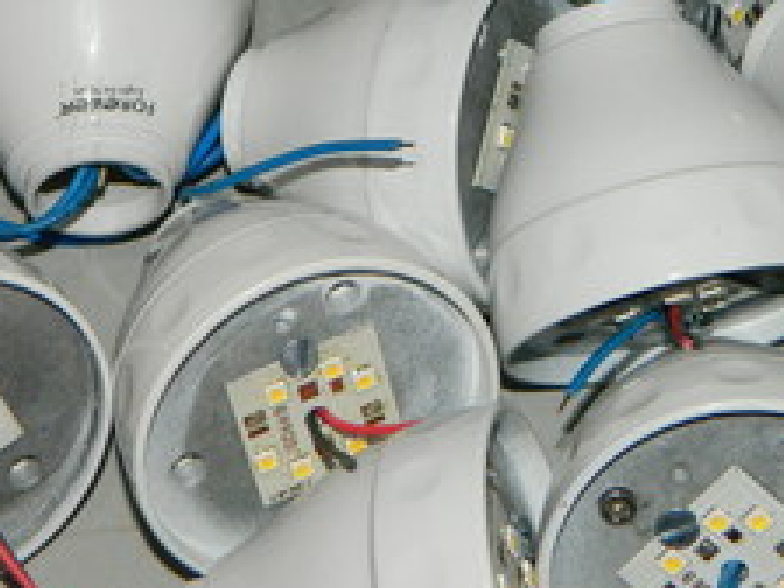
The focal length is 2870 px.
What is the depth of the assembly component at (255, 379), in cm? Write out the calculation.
Edges: (135, 511), (478, 306)
Physical size ~ 6.5 cm
Size in the image = sqrt((478 - 135)**2 + (511 - 306)**2) = 400 px
Distance from the camera = focal length * physical size / size in the image = 2870 * 6.5 / 400 = 46.6 cm
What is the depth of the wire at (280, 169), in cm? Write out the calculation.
Edges: (183, 188), (412, 146)
Physical size ~ 4.0 cm
Size in the image = sqrt((412 - 183)**2 + (188 - 146)**2) = 233 px
Distance from the camera = focal length * physical size / size in the image = 2870 * 4.0 / 233 = 49.3 cm
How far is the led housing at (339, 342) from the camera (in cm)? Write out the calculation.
Edges: (131, 504), (473, 300)
Physical size ~ 6.5 cm
Size in the image = sqrt((473 - 131)**2 + (504 - 300)**2) = 398 px
Distance from the camera = focal length * physical size / size in the image = 2870 * 6.5 / 398 = 46.9 cm
